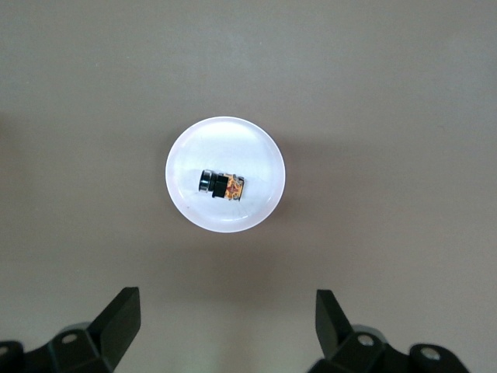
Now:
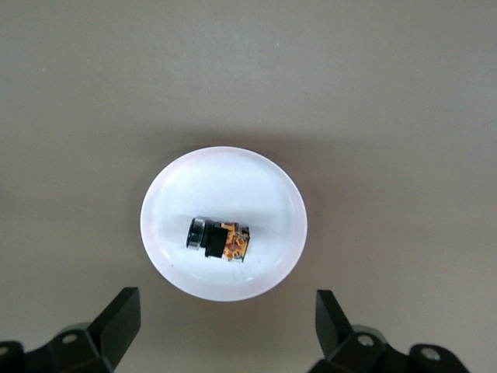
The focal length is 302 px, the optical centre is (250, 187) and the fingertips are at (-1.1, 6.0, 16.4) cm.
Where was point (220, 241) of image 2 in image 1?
[222, 185]
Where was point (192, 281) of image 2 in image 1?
[203, 219]
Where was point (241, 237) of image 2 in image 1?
[237, 182]
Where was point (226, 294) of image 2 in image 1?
[228, 227]
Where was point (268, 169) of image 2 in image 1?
[257, 134]
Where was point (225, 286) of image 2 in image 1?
[227, 222]
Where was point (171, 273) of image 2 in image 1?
[187, 213]
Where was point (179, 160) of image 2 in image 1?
[192, 127]
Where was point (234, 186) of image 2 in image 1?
[233, 147]
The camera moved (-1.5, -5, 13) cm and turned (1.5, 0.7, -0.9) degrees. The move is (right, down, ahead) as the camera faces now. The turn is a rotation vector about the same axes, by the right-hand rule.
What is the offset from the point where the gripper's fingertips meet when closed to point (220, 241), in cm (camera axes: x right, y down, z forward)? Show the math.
Same point in image 1: (222, 185)
Lens distortion: small
With the camera's turn undone = (222, 185) rotated by (-1.5, -0.7, 0.9) degrees = (218, 192)
Shift in y = 192 - 241 = -49 px
Pixels from centre = 192 - 187 = 5 px
Depth = (focal length * move down - pixels from centre * move ahead) / shift = (302 * (-5) - 5 * 13) / (-49) = (-1510 - 65) / (-49) = -1575 / (-49) = 32.1 cm
Right of the camera = (x - centre x) * depth / focal length = (220 - 250) * 32.1 / 302 = -3.2 cm
Down from the camera = (y - centre y) * depth / focal length = (241 - 187) * 32.1 / 302 = 5.7 cm
From the fingertips = (right, down, depth) - fingertips = (-3.2, 5.7, 32.1) - (-1.1, 6.0, 16.4) = (-2.1, -0.3, 15.7) cm
Would closing now pinch that exact spot? no
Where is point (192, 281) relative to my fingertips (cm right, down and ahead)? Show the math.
Same point in image 1: (203, 219)
Lens distortion: small
With the camera's turn undone = (203, 219) rotated by (-1.5, -0.7, 0.9) degrees = (198, 226)
Shift in y = 226 - 281 = -55 px
Pixels from centre = 226 - 187 = 39 px
Depth = (focal length * move down - pixels from centre * move ahead) / shift = (302 * (-5) - 39 * 13) / (-55) = (-1510 - 507) / (-55) = -2017 / (-55) = 36.7 cm
Right of the camera = (x - centre x) * depth / focal length = (192 - 250) * 36.7 / 302 = -7.0 cm
Down from the camera = (y - centre y) * depth / focal length = (281 - 187) * 36.7 / 302 = 11.4 cm
From the fingertips = (right, down, depth) - fingertips = (-7.0, 11.4, 36.7) - (-1.1, 6.0, 16.4) = (-5.9, 5.4, 20.3) cm
Would closing now pinch that exact spot? no
